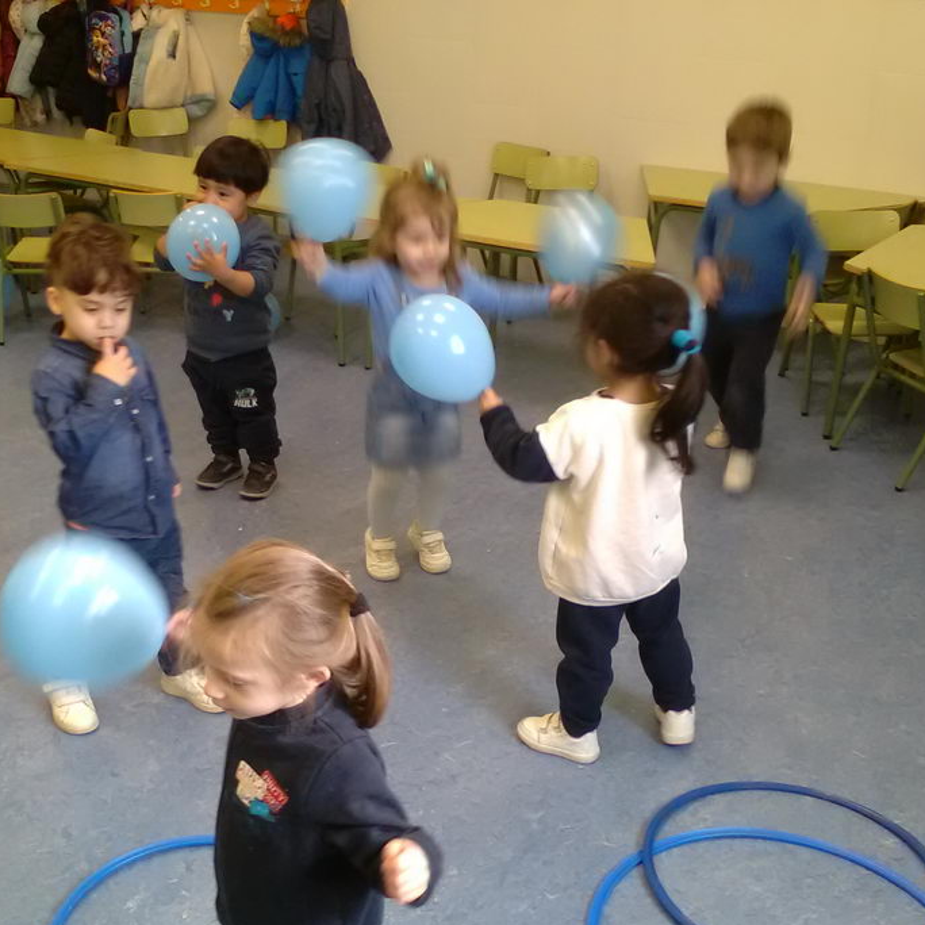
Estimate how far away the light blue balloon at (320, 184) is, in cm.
313.3
